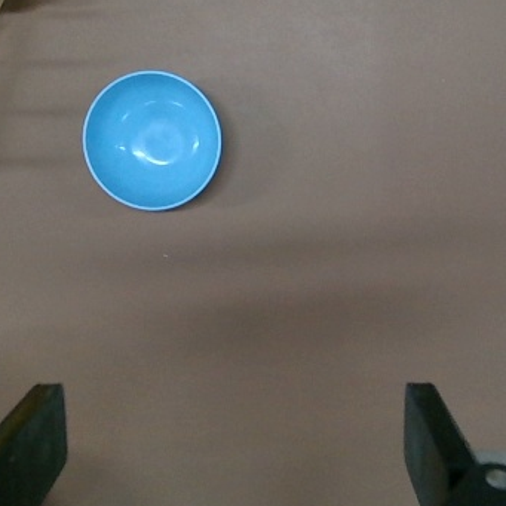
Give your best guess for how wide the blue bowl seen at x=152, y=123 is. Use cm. It's about 14cm across.
